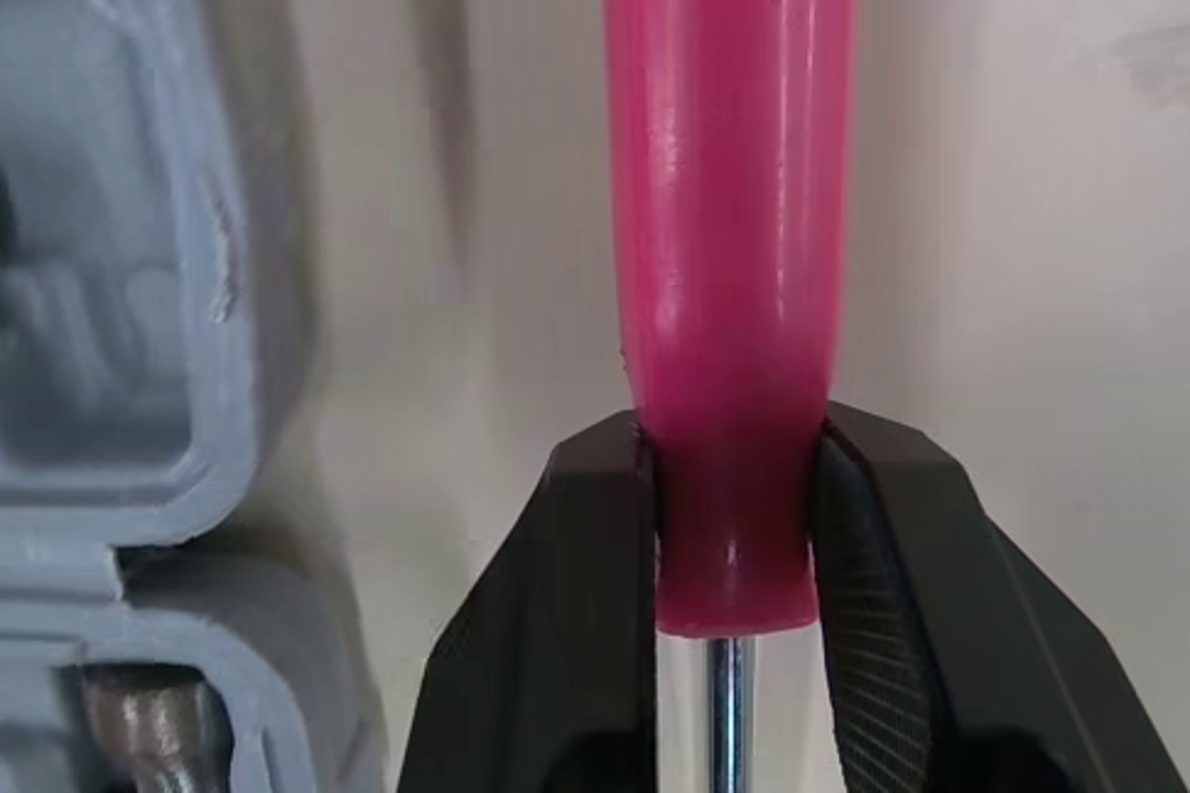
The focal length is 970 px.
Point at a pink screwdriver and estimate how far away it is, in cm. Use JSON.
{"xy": [729, 126], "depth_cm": 8.0}
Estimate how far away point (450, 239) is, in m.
0.106
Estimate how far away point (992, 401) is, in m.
0.106
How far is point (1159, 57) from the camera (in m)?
0.094
